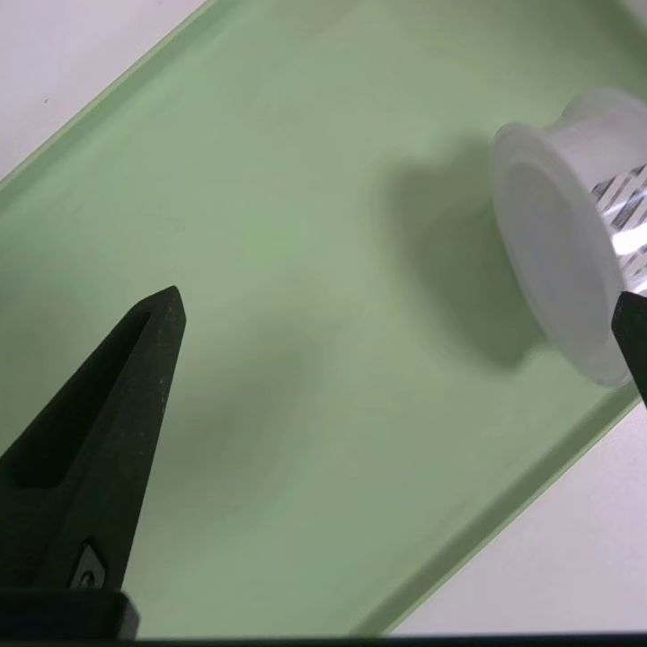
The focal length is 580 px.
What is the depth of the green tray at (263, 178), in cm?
27.3
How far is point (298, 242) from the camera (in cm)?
27.5
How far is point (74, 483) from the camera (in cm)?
7.4
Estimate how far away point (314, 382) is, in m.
0.274
